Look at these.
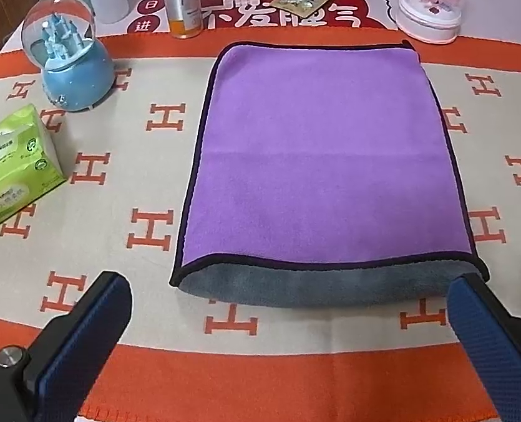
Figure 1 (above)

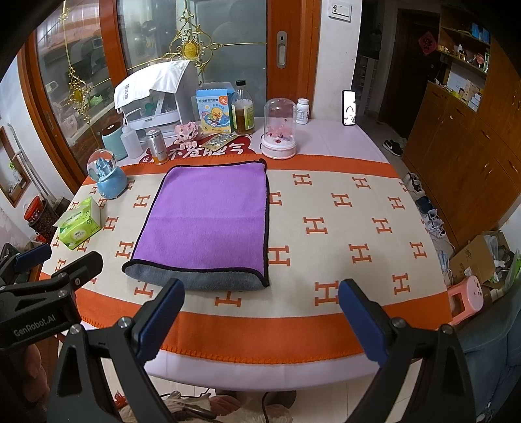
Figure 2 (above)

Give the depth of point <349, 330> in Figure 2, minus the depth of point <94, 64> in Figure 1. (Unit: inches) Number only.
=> -5.7
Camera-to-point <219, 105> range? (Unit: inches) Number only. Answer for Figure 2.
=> 22.9
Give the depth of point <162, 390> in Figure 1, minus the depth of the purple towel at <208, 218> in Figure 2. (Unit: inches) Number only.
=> -4.9
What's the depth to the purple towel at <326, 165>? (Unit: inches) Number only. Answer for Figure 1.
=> 15.8
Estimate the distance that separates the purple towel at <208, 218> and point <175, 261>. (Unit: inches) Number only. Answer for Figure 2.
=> 4.8
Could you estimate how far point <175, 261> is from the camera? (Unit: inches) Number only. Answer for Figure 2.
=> 14.4
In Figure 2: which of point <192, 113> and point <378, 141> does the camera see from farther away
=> point <378, 141>
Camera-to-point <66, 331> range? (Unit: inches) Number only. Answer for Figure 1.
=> 3.3
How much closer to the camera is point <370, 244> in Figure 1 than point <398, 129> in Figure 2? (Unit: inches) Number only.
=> 75.1
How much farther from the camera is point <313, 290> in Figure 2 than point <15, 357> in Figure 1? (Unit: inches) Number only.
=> 10.5
